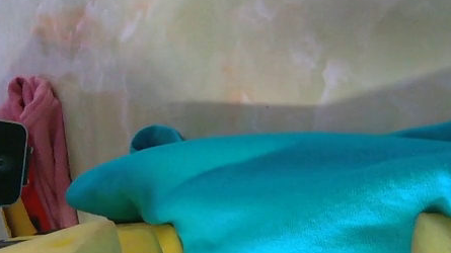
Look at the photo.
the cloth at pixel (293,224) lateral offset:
Right: 0.008 metres.
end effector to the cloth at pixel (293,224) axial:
0.020 metres.
